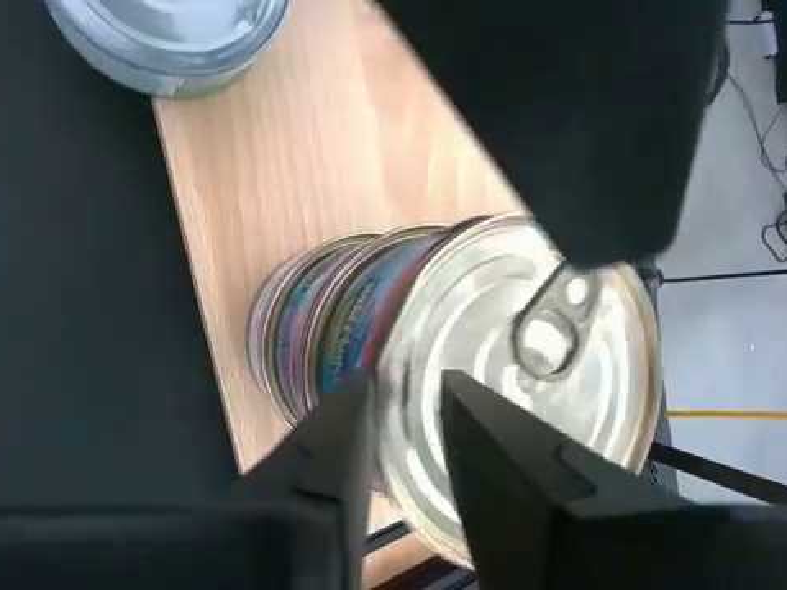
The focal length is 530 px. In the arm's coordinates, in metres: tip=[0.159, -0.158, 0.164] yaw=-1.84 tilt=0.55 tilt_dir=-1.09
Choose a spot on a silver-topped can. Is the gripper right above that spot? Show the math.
Silver-topped can: at (172, 46)
Spot straight below the gripper: (395, 383)
Gap right in the image ≈ -0.038 m
Gap up in the image ≈ 0.101 m
Image right, in the arm's axes = (cos(yaw), sin(yaw)) = (cos(-1.84), sin(-1.84)) = (-0.266, -0.964)
Image up, in the arm's axes = (-sin(yaw), cos(yaw)) = (0.964, -0.266)
Move = gap right × image right + gap up × image up = -0.038 × (-0.266, -0.964) + 0.101 × (0.964, -0.266) = (0.107, 0.010) m
Goal = tip + move = (0.159, -0.158) + (0.107, 0.010) = (0.266, -0.148) m
Length of the move = √(0.107² + 0.010²) = 0.107 m
Lined up (within 0.02 m)? 0.107 ≥ 0.02, so no
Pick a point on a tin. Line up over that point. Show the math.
Tin: at (456, 330)
Spot straight below the gripper: (395, 383)
Gap right in the image ≈ 0.015 m
Gap up in the image ≈ 0.012 m
Image right, in the arm's axes = (cos(yaw), sin(yaw)) = (cos(-1.84), sin(-1.84)) = (-0.266, -0.964)
Image up, in the arm's axes = (-sin(yaw), cos(yaw)) = (0.964, -0.266)
Move = gap right × image right + gap up × image up = 0.015 × (-0.266, -0.964) + 0.012 × (0.964, -0.266) = (0.008, -0.018) m
Goal = tip + move = (0.159, -0.158) + (0.008, -0.018) = (0.167, -0.176) m
Length of the move = √(0.008² + (-0.018)²) = 0.01970 m
Lined up before the move (within 0.02 m)? 0.01970 < 0.02, so yes
